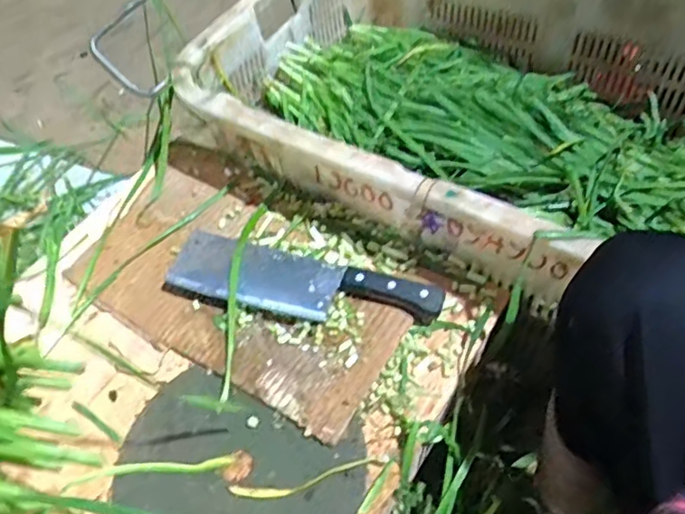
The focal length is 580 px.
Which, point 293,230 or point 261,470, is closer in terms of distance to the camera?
point 261,470

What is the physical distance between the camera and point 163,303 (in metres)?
0.583

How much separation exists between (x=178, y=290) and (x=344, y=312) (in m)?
0.169

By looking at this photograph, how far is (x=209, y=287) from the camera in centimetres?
57.4

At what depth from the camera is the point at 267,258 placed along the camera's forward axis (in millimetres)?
589

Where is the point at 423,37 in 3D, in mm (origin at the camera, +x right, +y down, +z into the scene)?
(117, -318, 847)

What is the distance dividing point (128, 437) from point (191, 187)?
0.948 feet

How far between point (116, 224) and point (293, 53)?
0.296m

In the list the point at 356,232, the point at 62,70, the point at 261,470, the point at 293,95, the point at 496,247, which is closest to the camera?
the point at 261,470

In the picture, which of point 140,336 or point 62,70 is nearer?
point 140,336

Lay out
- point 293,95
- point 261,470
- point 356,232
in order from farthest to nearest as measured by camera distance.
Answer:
point 293,95 > point 356,232 > point 261,470

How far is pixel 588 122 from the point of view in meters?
0.724

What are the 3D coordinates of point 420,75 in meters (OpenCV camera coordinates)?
(0.101, -0.235, 0.757)

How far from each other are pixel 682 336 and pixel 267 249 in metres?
0.373

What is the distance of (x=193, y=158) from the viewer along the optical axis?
2.309ft

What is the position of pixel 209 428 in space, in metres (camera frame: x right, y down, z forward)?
(-0.116, 0.150, 0.511)

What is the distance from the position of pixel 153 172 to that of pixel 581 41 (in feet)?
1.916

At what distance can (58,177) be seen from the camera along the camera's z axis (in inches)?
40.62

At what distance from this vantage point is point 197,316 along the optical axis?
0.571 m

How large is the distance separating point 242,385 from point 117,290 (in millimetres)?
178

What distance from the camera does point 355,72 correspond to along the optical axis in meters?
0.724

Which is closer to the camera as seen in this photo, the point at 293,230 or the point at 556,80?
the point at 293,230

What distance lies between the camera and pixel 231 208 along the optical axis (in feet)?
2.122
